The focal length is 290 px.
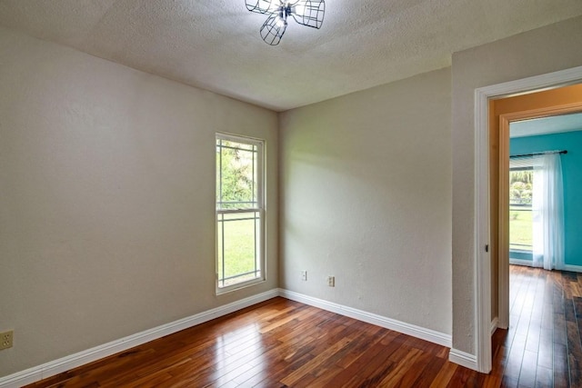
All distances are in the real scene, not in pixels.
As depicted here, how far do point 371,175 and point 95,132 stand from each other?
2.56 metres

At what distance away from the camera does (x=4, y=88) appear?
198cm

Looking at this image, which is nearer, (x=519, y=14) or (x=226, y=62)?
(x=519, y=14)

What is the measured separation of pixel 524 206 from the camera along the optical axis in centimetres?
589

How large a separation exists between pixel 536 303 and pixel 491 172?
6.91 feet

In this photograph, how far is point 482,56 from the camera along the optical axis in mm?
2207

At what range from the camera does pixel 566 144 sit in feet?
17.5

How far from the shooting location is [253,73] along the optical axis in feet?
8.82

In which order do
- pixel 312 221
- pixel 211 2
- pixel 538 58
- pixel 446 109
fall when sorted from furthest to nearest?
1. pixel 312 221
2. pixel 446 109
3. pixel 538 58
4. pixel 211 2

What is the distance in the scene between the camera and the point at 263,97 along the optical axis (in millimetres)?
3379

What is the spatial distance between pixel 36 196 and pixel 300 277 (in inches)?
109

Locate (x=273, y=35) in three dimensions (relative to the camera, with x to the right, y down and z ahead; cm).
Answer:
(-13, -112, 208)

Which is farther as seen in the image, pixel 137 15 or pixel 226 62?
pixel 226 62

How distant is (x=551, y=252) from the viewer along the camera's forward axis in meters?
5.34

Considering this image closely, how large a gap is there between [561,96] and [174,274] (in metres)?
4.05

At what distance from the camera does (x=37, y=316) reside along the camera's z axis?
2.11m

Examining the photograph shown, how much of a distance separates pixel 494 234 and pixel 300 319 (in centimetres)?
213

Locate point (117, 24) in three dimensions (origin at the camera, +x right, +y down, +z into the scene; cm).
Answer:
(-113, -111, 193)

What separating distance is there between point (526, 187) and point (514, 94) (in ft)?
16.2

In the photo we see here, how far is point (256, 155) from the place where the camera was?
377 cm

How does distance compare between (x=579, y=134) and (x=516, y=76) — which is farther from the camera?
(x=579, y=134)

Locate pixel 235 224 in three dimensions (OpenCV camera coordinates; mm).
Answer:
(-671, 371, 3525)

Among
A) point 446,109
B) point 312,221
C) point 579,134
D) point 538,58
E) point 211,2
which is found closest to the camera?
point 211,2
